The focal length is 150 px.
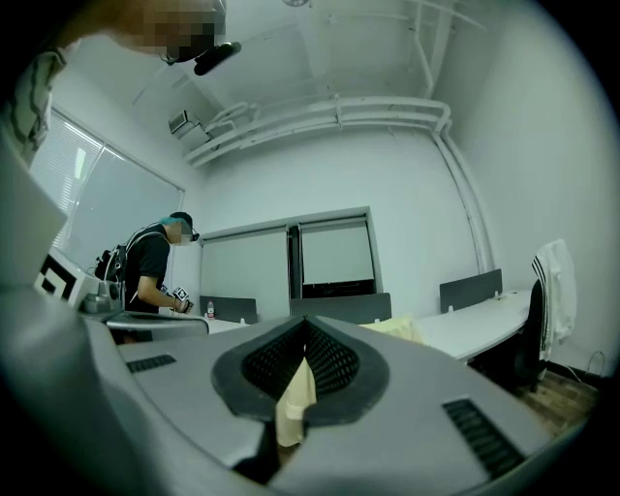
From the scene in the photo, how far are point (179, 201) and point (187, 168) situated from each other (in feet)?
1.685

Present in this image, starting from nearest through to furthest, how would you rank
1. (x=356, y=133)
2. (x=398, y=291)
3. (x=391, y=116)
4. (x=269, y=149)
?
(x=398, y=291) < (x=391, y=116) < (x=356, y=133) < (x=269, y=149)

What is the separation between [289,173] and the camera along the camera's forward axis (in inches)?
60.15

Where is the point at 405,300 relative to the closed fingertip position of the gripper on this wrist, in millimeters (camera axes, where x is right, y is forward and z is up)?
(784, 904, -408)

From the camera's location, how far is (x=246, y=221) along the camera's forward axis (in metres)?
1.504

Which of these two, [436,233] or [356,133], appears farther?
[356,133]

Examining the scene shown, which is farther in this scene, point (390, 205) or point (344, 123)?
point (344, 123)

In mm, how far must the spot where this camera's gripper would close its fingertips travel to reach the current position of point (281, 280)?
1366

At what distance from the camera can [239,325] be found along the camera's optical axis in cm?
115.6

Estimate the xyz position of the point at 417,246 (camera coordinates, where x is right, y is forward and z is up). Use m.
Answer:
(0.922, 1.083, -0.026)

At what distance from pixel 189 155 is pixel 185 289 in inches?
68.12

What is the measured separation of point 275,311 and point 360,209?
1.284 meters

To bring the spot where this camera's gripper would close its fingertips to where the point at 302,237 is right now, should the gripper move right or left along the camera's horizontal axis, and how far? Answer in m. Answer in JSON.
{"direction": "left", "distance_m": 0.057}

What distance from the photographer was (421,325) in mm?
802

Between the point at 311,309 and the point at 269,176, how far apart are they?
1461 millimetres

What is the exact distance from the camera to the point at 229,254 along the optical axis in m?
1.611

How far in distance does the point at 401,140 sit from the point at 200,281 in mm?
3044

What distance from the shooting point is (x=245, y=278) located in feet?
4.908

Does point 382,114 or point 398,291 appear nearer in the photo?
point 398,291

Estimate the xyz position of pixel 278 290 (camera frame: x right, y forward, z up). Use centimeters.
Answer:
(-30.0, 139.3, -46.1)

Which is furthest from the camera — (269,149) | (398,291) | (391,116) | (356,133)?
(269,149)

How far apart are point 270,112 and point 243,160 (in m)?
0.750

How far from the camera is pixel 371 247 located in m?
1.336

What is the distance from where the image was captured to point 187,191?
1572 millimetres

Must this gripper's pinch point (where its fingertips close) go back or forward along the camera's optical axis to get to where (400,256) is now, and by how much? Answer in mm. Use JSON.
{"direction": "forward", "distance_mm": 992}

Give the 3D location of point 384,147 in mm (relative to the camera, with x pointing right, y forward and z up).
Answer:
(839, 1358, 1070)

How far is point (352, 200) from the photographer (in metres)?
1.300
